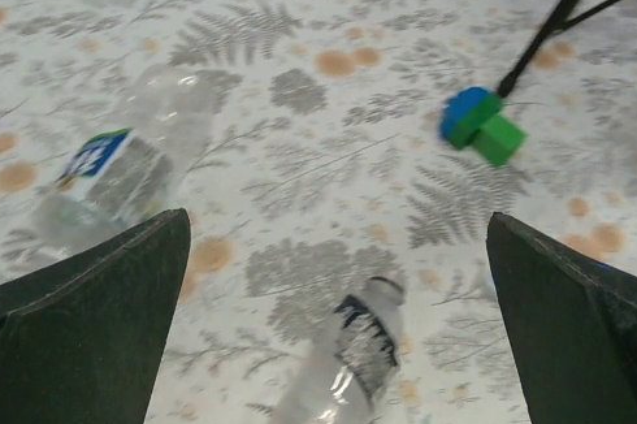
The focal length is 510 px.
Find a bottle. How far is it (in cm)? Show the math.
Location: (320, 419)
Opposite edges: (304, 363), (379, 397)
Size in the image = √((379 − 304)² + (397 − 363)²) = 82 px
Physical size ≈ 5.4 cm
Distance from the camera = focal length × physical size / size in the image = 510 × 5.4 / 82 = 33.6 cm
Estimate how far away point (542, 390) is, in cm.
11.0
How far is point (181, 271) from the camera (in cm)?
14.5
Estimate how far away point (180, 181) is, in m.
0.445
